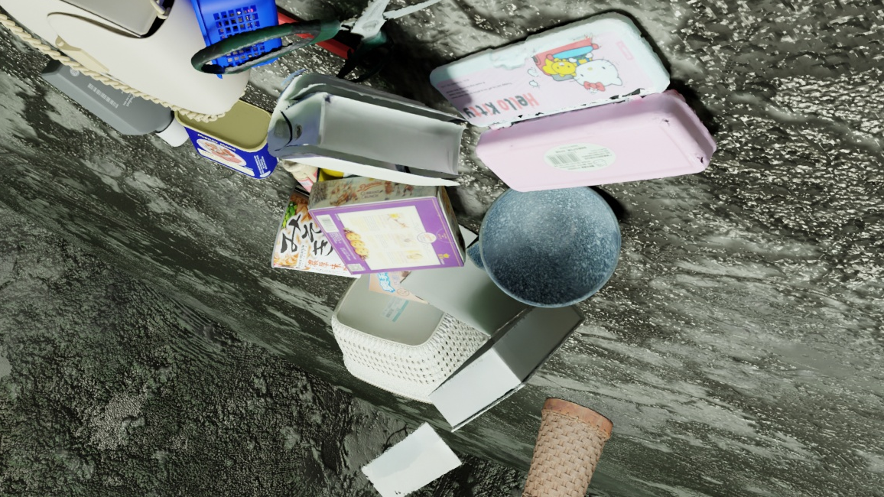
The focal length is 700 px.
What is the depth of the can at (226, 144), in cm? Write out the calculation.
Endpoints: (175, 117), (270, 117)
Physical size ≈ 11.6 cm
Apparent size = 270 - 175 = 95 px
Depth = focal length · physical size / apparent size = 700 · 11.6 / 95 = 85.5 cm
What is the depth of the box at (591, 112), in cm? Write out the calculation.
Endpoints: (431, 74), (715, 150)
Physical size ≈ 23.5 cm
Apparent size = √((715 - 431)² + (150 - 74)²) = 294 px
Depth = focal length · physical size / apparent size = 700 · 23.5 / 294 = 56.0 cm
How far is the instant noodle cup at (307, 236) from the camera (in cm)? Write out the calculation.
Endpoints: (298, 189), (298, 270)
Physical size ≈ 11.5 cm
Apparent size = 270 - 189 = 81 px
Depth = focal length · physical size / apparent size = 700 · 11.5 / 81 = 99.4 cm
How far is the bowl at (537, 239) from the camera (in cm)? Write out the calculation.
Endpoints: (472, 257), (618, 257)
Physical size ≈ 15.0 cm
Apparent size = 618 - 472 = 146 px
Depth = focal length · physical size / apparent size = 700 · 15.0 / 146 = 71.9 cm
